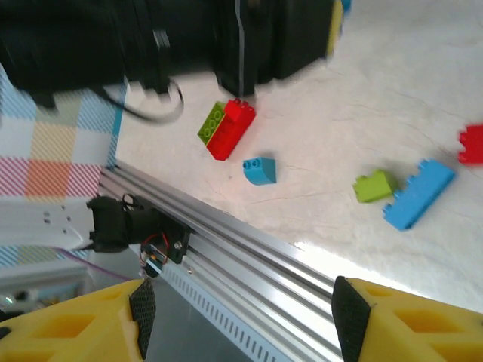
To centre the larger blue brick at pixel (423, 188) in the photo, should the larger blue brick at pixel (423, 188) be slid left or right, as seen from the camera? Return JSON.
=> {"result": "left"}
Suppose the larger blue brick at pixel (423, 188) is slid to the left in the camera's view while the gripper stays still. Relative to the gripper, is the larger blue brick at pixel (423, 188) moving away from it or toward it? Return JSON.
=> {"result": "toward it"}
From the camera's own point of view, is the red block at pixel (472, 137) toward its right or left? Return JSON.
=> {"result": "right"}
